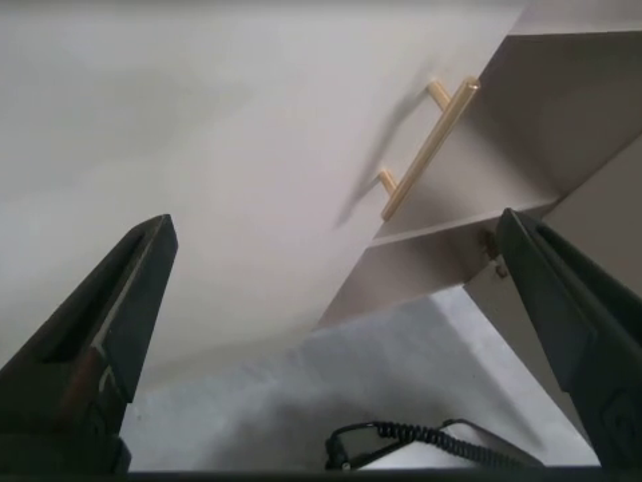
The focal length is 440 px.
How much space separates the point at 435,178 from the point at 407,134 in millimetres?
329

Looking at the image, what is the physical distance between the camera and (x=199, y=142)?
0.722 ft

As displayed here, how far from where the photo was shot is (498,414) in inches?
35.40

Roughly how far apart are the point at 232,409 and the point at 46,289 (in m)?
0.559

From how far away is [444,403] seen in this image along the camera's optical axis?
88.0cm

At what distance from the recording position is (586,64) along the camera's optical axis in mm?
605

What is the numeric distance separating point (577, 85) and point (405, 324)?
0.548 metres

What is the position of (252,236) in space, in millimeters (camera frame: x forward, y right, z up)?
(344, -55, 4)

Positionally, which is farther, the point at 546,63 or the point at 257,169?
the point at 546,63

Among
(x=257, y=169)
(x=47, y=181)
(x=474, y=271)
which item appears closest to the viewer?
(x=47, y=181)

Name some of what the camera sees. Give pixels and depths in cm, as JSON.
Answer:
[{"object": "handle", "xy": [427, 151], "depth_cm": 31.5}]

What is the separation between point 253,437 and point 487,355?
53.4 cm

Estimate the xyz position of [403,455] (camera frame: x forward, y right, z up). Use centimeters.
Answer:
(57.8, 10.9, -28.6)

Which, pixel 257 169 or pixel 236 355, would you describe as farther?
pixel 236 355

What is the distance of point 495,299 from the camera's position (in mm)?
838

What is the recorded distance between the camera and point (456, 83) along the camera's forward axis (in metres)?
0.297

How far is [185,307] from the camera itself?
41.3cm

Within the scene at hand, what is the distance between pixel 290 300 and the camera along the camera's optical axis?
20.98 inches
